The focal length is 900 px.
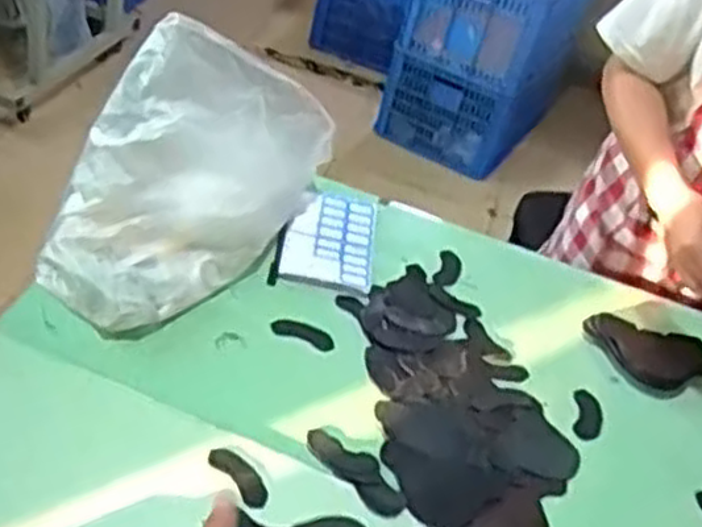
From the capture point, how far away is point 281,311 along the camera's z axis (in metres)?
1.12

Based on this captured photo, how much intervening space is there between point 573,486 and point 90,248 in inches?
24.55

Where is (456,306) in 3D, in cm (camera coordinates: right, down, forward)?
(13.4, 5.6, 120.7)

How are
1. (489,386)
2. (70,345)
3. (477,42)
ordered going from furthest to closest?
(477,42), (489,386), (70,345)

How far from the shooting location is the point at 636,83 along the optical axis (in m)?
1.24

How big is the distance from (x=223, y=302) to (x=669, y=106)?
2.033ft

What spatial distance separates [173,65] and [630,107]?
1.977ft

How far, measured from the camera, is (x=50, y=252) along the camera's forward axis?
3.502 ft

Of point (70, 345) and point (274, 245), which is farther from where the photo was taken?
point (274, 245)

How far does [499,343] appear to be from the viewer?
1.18 metres

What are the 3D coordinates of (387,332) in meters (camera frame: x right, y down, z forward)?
(0.043, 0.086, 1.135)

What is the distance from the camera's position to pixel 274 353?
41.89 inches

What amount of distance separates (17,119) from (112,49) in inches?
16.71

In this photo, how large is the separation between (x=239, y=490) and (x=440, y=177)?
190.1 cm

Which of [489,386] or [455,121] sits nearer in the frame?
[489,386]

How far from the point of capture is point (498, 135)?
2.75 meters

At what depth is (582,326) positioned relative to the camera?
4.006 feet

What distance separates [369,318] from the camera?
1.15 metres

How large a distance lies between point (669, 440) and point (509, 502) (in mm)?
247

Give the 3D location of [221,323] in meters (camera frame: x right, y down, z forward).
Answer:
(-0.157, 0.072, 1.075)

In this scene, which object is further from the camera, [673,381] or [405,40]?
[405,40]

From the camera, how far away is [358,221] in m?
1.29

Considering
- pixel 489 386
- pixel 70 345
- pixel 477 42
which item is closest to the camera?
pixel 70 345
